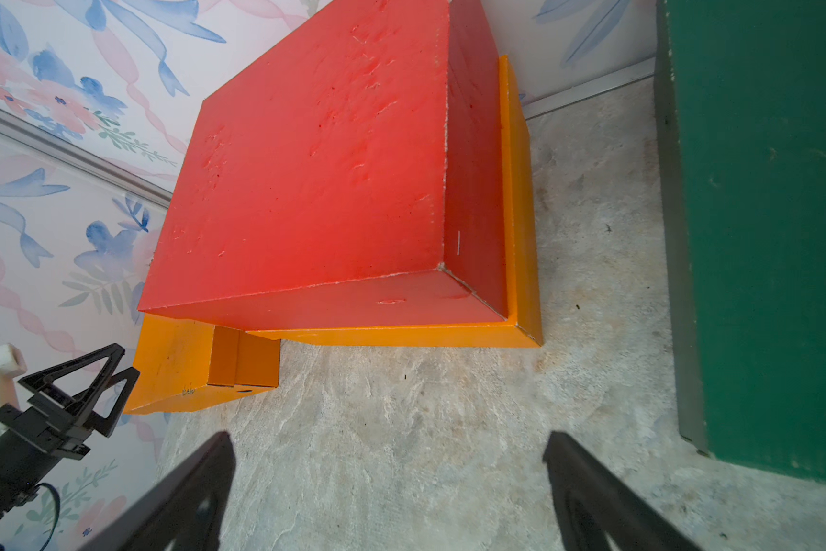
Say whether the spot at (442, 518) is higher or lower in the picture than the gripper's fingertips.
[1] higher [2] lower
2
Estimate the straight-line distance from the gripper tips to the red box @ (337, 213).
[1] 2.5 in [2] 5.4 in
2
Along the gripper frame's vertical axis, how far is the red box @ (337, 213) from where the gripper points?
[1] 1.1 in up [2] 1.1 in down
1
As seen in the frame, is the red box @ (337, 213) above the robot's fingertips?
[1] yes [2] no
1
